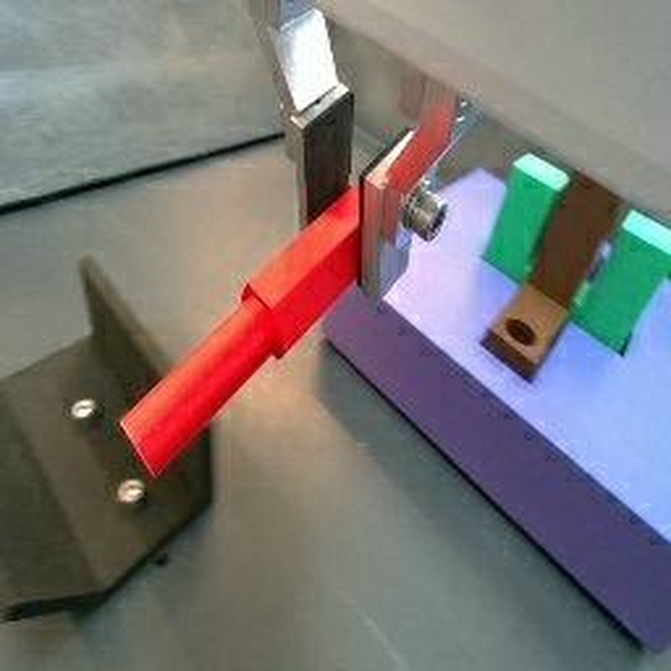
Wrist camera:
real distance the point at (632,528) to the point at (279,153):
42 cm
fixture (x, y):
(79,473)
